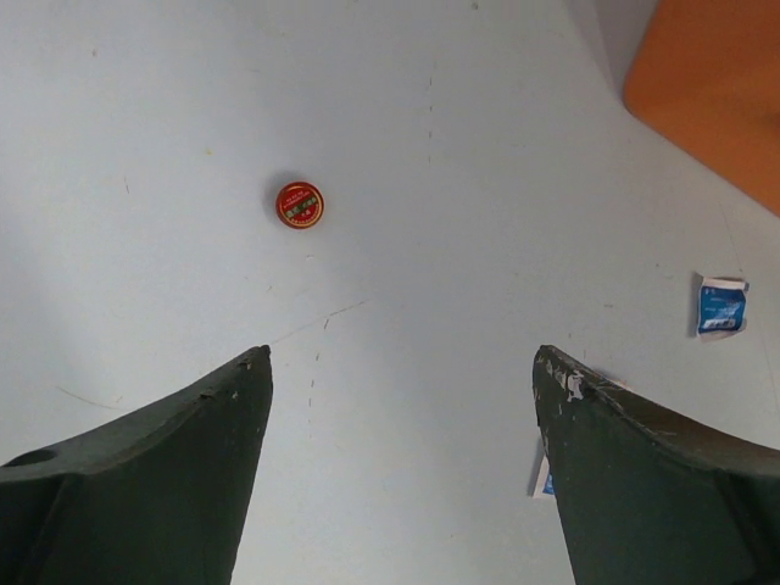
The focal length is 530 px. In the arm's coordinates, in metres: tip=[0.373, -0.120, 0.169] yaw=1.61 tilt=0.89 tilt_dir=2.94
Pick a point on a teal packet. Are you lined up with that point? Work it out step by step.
Teal packet: pixel (723, 291)
Where the gripper would land, going straight down: (325, 324)
Offset right in the image ≈ 0.296 m
Offset up in the image ≈ 0.015 m
Image right, in the arm's axes = (cos(yaw), sin(yaw)) = (cos(1.61), sin(1.61)) = (-0.039, 0.999)
Image up, in the arm's axes = (-sin(yaw), cos(yaw)) = (-0.999, -0.039)
Move = offset right × image right + offset up × image up = 0.296 × (-0.039, 0.999) + 0.015 × (-0.999, -0.039) = (-0.027, 0.295) m
Goal = tip + move = (0.373, -0.120) + (-0.027, 0.295) = (0.346, 0.175) m
Distance to move = √((-0.027)² + 0.295²) = 0.296 m
Lined up (within 0.02 m)? 0.296 ≥ 0.02, so no
